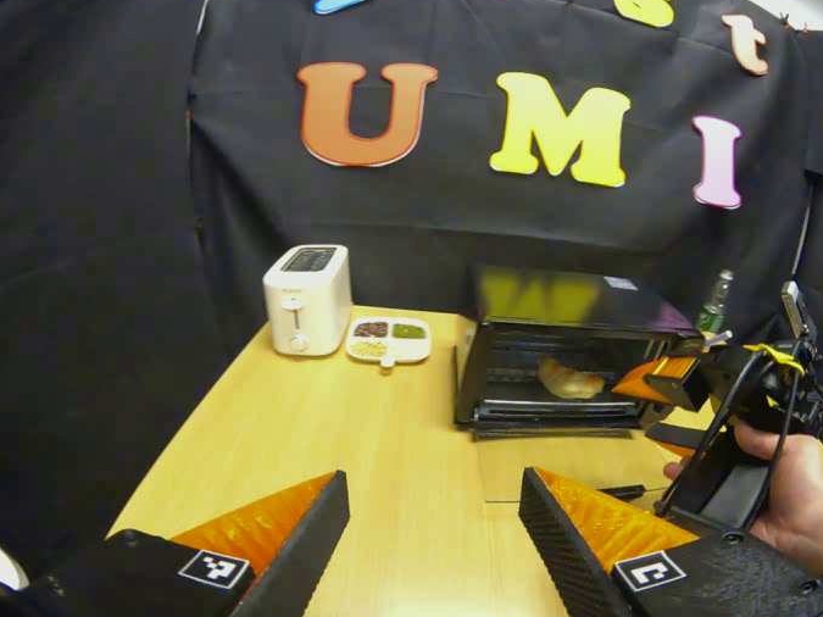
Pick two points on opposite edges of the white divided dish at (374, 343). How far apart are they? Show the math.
Real span ≈ 14.9 cm
Edge pixels: (345, 343), (431, 343)
Apparent span = 431 − 345 = 86 px
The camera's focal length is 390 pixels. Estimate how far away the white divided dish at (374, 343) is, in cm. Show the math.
Distance from the camera = focal length × real span / apparent span = 390 × 14.9 / 86 = 67.6 cm
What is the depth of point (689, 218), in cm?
85.2
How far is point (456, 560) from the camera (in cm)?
31.2
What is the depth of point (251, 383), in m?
0.530
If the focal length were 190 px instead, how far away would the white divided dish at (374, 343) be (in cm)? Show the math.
Distance from the camera = focal length × real span / apparent span = 190 × 14.9 / 86 = 32.9 cm
